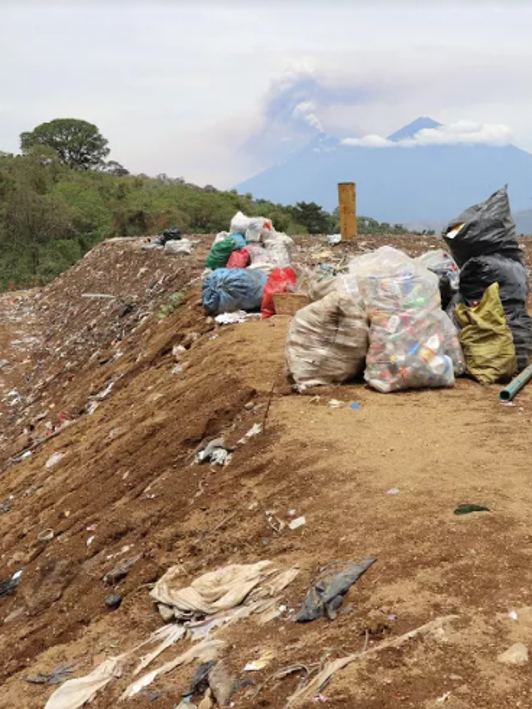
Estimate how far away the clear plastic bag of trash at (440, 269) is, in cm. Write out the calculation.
Edges: (417, 256), (457, 288)
Real size ≈ 34.2 cm
Apparent size = √((457 − 417)² + (288 − 256)²) = 51 px
Focal length ≈ 690 px
Depth = focal length × real size / apparent size = 690 × 34.2 / 51 = 462.7 cm
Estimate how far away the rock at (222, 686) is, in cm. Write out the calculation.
Edges: (222, 660), (216, 705)
Real size ≈ 13.3 cm
Apparent size = √((222 − 216)² + (705 − 660)²) = 45 px
Depth = focal length × real size / apparent size = 690 × 13.3 / 45 = 203.9 cm
